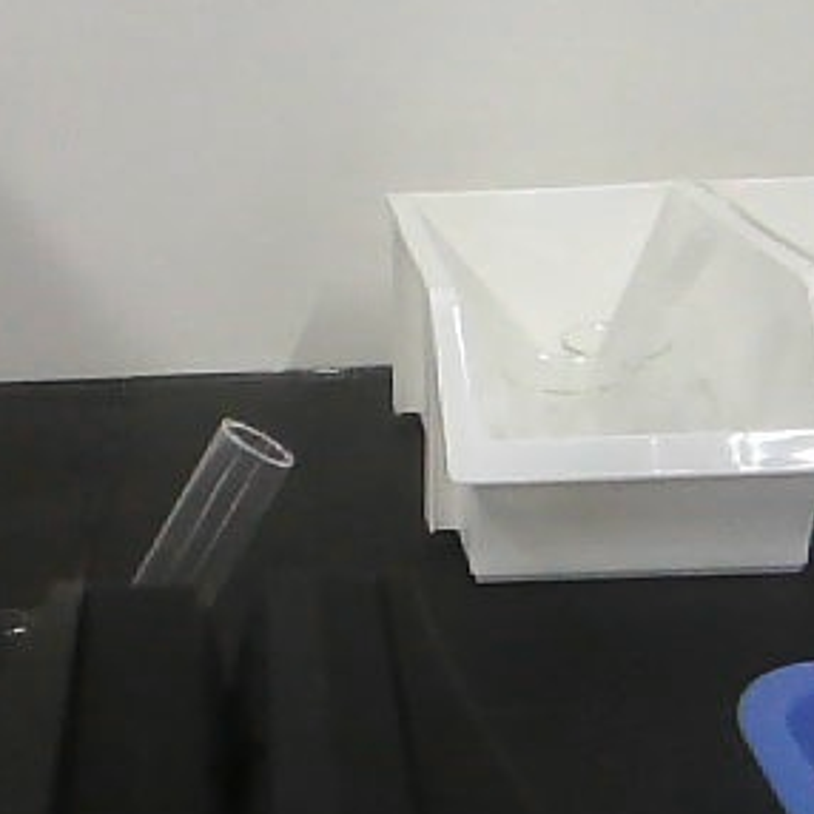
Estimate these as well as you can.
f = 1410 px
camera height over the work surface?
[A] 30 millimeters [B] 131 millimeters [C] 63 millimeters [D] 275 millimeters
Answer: [D] 275 millimeters
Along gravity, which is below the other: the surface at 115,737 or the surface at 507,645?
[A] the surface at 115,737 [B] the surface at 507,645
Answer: [B] the surface at 507,645
